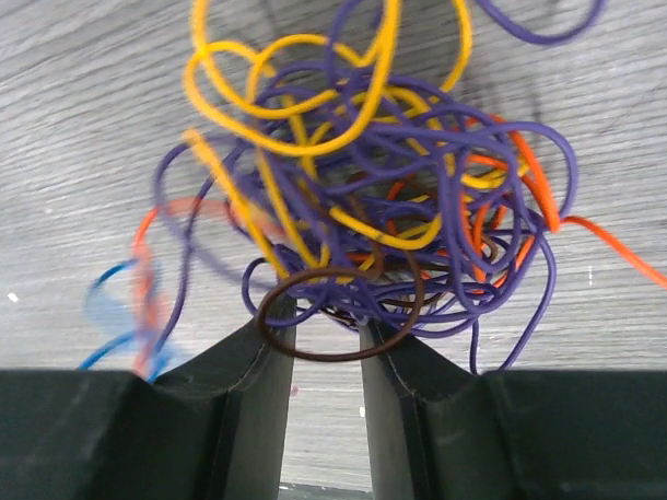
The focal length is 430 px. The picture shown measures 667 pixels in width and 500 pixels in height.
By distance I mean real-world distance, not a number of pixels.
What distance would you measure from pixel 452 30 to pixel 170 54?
0.07 metres

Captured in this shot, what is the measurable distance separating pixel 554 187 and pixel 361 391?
126 millimetres

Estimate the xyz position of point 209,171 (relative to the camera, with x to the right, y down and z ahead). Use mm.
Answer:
(-39, -25, 136)

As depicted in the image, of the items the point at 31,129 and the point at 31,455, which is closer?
the point at 31,455

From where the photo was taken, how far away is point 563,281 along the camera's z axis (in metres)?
0.13

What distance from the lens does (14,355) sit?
0.26 metres

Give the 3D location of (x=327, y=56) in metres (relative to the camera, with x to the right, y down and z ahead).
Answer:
(-0.001, -0.045, 0.099)

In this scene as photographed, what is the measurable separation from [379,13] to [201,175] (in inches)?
2.89

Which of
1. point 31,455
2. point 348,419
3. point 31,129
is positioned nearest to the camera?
point 31,455

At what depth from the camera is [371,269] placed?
0.372 ft

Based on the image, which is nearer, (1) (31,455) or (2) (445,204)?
(1) (31,455)

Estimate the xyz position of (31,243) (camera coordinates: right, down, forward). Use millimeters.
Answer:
(-130, -3, 182)

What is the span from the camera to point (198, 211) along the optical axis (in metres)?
0.15

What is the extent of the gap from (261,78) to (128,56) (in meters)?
0.04

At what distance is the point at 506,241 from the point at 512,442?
9.5 cm

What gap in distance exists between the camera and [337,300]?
0.12 metres

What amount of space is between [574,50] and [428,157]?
0.04 meters

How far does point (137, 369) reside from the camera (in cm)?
23.2

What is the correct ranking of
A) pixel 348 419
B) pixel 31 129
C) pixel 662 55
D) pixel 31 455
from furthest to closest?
pixel 348 419
pixel 31 129
pixel 662 55
pixel 31 455

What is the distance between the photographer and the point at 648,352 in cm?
14.3

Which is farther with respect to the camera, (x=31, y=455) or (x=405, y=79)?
(x=405, y=79)

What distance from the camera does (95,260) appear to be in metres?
0.18

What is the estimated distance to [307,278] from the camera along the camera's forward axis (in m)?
0.11
